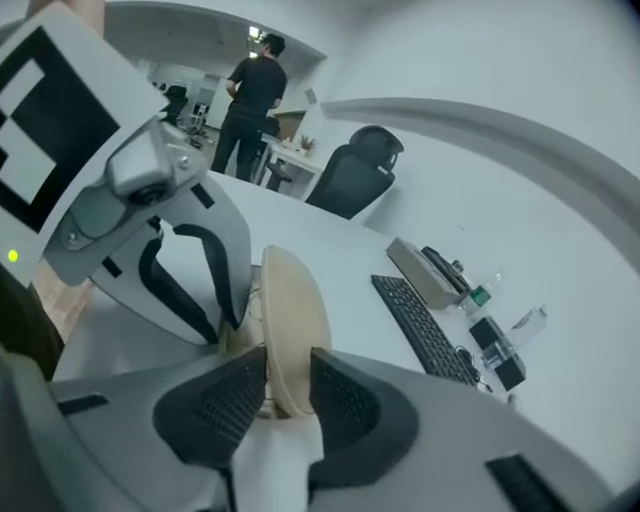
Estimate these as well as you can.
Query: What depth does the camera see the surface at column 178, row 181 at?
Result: Roughly 7.2 cm
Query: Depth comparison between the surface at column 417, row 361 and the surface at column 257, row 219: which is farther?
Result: The surface at column 257, row 219
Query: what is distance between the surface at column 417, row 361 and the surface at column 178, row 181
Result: Roughly 38.1 cm
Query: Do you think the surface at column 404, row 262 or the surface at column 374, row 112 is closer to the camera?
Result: The surface at column 404, row 262
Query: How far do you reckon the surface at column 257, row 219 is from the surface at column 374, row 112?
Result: Roughly 162.9 cm
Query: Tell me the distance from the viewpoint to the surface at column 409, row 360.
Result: Roughly 27.3 cm
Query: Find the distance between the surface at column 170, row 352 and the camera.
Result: Roughly 11.8 cm
